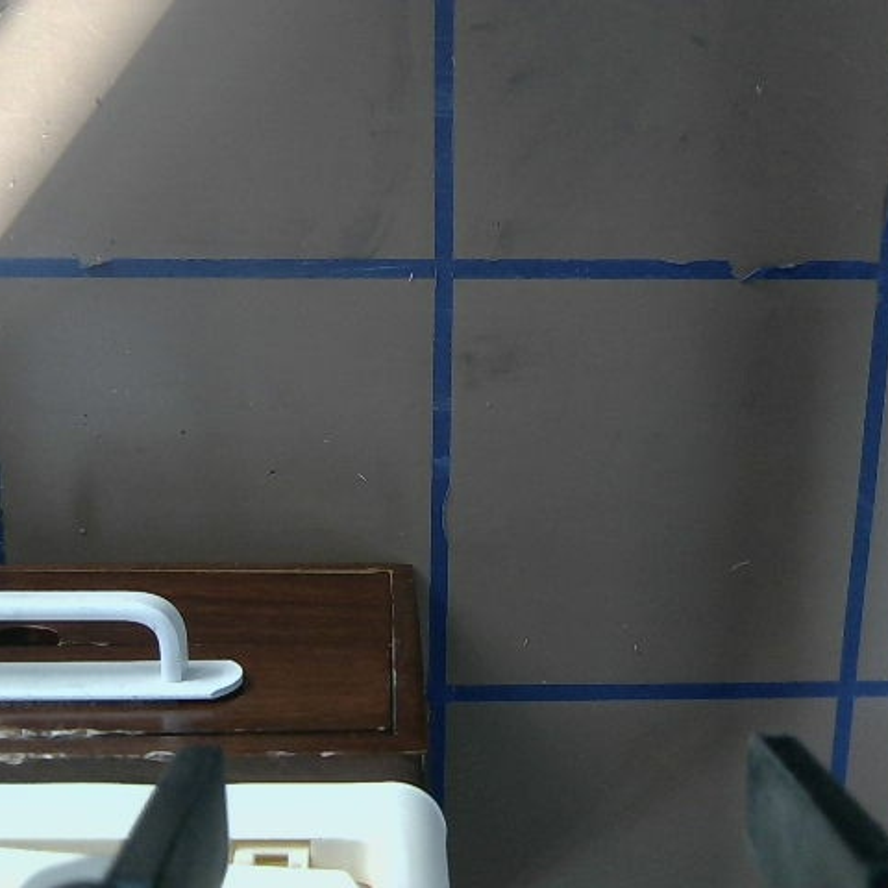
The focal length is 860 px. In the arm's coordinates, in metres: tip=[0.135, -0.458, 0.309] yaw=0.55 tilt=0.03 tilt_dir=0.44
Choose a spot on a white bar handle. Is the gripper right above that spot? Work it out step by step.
White bar handle: at (106, 605)
Spot straight below the gripper: (425, 493)
Gap right in the picture: about -0.126 m
Gap up in the picture: about -0.016 m
Picture right, in the arm's axes = (cos(yaw), sin(yaw)) = (cos(0.55), sin(0.55)) = (0.853, 0.523)
Picture up, in the arm's axes = (-sin(yaw), cos(yaw)) = (-0.523, 0.853)
Move = gap right * picture right + gap up * picture up = -0.126 * (0.853, 0.523) + (-0.016) * (-0.523, 0.853) = (-0.099, -0.080) m
New position = tip + move = (0.135, -0.458) + (-0.099, -0.080) = (0.036, -0.538) m
Distance to move = sqrt((-0.099)^2 + (-0.080)^2) = 0.127 m
Lined up (within 0.02 m)? 0.127 >= 0.02, so no
